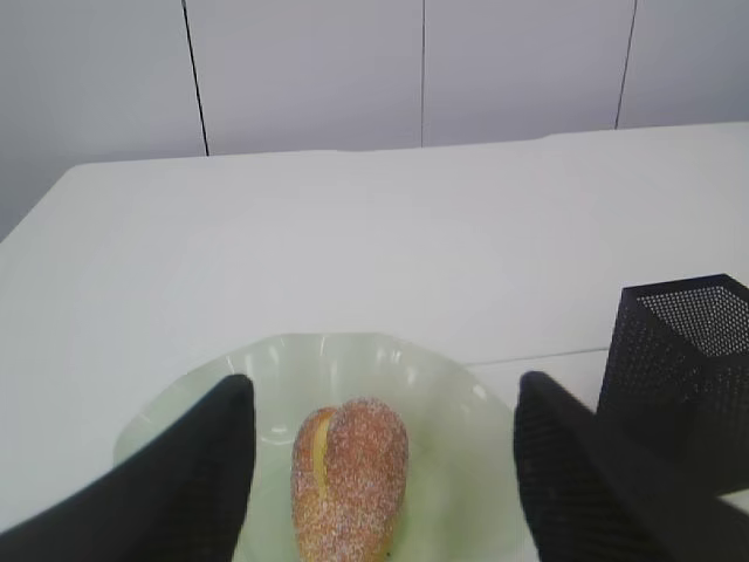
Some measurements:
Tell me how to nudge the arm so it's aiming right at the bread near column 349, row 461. left by 16 mm, then down by 123 mm
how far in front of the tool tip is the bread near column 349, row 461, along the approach around 131 mm
